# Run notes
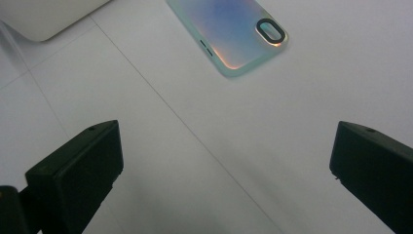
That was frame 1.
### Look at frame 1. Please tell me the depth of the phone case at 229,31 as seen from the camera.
0.227 m

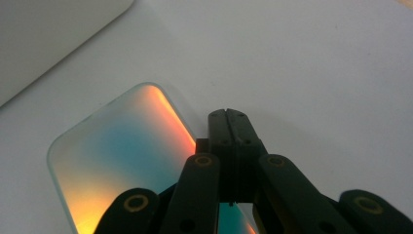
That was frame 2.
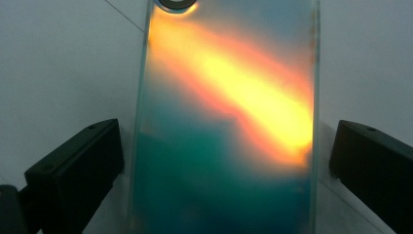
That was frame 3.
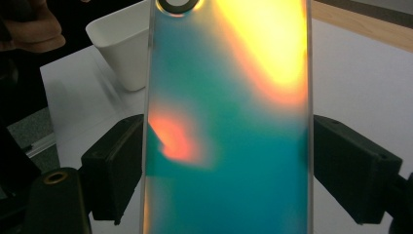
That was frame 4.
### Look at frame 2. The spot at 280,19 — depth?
0.136 m

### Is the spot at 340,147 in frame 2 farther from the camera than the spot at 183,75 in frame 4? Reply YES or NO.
YES

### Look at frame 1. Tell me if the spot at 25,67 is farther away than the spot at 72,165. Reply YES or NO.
YES

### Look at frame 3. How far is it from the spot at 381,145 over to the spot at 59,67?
0.129 m

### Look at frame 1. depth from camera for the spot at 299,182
0.163 m

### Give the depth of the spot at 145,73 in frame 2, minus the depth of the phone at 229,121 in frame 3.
0.036 m

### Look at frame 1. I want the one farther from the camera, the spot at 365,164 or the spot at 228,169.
the spot at 228,169

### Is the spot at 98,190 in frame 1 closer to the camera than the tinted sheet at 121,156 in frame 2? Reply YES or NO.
YES

